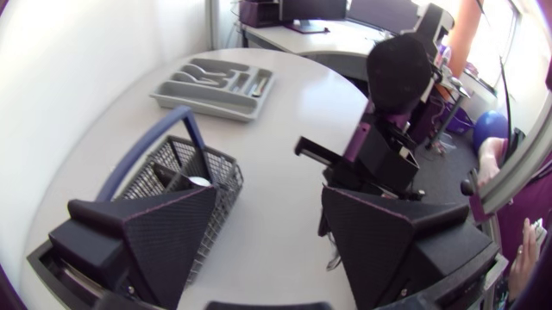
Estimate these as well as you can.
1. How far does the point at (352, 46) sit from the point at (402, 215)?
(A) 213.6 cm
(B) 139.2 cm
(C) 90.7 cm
B
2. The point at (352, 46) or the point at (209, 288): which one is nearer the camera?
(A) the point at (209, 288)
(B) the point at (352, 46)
A
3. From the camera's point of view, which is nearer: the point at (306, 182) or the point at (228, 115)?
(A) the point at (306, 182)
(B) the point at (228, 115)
A
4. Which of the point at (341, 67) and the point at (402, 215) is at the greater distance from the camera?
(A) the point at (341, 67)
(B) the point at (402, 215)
A
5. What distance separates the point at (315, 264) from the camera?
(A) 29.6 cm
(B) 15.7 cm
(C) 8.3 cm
A
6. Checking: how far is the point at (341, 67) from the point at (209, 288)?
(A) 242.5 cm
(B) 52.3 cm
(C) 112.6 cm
A
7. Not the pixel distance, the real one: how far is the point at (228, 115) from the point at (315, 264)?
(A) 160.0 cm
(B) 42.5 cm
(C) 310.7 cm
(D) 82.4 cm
B
